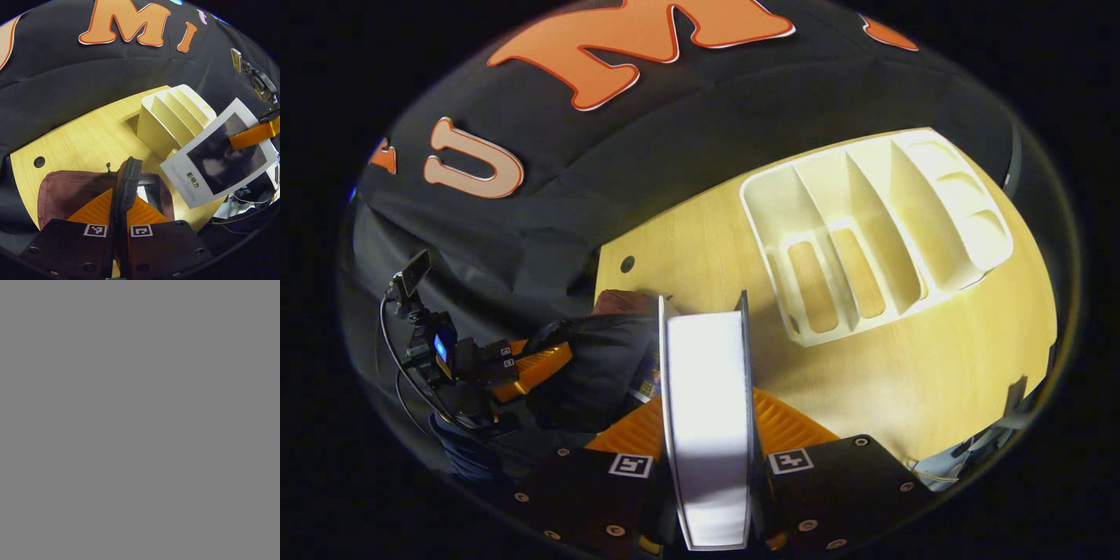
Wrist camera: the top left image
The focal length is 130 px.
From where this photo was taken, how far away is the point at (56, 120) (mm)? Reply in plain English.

It's roughly 430 mm from the lens.

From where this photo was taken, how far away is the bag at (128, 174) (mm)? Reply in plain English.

It's roughly 124 mm from the lens.

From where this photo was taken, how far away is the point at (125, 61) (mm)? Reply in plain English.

It's roughly 395 mm from the lens.

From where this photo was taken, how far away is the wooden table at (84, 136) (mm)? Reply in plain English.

It's roughly 496 mm from the lens.

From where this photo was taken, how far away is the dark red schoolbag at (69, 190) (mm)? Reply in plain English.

It's roughly 266 mm from the lens.

